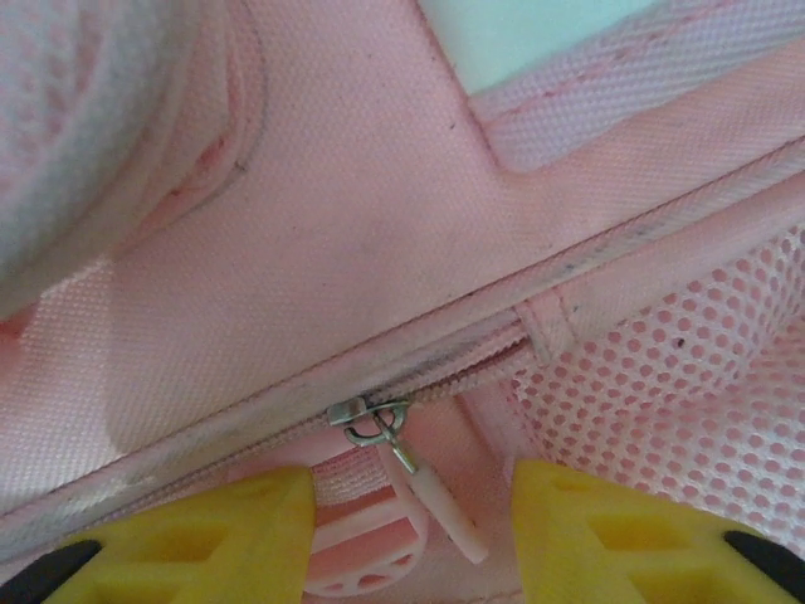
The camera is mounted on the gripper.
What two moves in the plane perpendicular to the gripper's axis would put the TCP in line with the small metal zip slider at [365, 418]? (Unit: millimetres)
8 mm left and 20 mm up to line up with the small metal zip slider at [365, 418].

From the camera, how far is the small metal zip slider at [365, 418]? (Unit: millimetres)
Looks like 80 mm.

